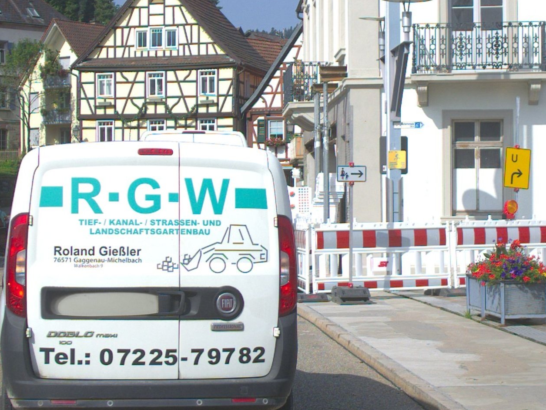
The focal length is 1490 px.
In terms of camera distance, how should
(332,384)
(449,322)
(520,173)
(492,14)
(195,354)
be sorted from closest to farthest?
1. (195,354)
2. (332,384)
3. (449,322)
4. (520,173)
5. (492,14)

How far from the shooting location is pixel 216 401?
8253mm

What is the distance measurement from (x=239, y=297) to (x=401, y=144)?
15.4 meters

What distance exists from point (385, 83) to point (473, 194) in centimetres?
262

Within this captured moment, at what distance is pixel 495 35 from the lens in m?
27.6

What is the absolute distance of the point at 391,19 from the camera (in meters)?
24.6

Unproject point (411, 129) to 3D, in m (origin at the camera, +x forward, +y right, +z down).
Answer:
(23.45, 2.17, -1.17)

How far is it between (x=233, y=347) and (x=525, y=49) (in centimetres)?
1995

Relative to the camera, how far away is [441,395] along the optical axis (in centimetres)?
1094

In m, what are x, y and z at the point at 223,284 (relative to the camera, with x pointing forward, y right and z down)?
(8.37, -0.28, 0.44)

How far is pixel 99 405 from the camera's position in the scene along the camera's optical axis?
323 inches

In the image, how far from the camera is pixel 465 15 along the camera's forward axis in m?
27.7

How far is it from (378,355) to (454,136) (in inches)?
560

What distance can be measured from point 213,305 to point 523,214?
19742 mm

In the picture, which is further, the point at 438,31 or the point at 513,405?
the point at 438,31

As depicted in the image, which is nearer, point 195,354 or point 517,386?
point 195,354

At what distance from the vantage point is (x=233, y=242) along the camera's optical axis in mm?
8399

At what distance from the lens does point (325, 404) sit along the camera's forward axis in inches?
439

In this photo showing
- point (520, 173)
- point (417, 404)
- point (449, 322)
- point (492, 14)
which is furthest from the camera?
point (492, 14)

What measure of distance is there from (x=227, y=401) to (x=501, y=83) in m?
19.8

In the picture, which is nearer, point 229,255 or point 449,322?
point 229,255

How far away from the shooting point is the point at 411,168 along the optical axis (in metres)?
23.4

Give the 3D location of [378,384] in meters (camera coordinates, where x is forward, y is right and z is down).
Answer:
(12.41, 0.87, 1.48)
